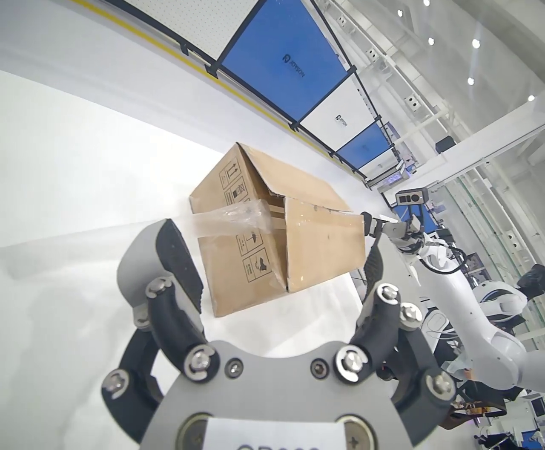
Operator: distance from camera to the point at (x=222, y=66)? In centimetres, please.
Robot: Looks like 210.2 centimetres.
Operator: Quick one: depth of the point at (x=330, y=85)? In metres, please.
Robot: Approximately 2.779 metres.
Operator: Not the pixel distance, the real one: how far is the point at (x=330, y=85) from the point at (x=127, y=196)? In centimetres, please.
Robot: I'd say 325.7 centimetres.
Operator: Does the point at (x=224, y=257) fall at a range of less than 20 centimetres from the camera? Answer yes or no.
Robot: no
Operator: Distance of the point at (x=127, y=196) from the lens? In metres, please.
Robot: The camera is 0.319 metres from the point at (x=127, y=196).
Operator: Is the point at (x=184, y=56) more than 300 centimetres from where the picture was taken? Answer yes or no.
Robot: no
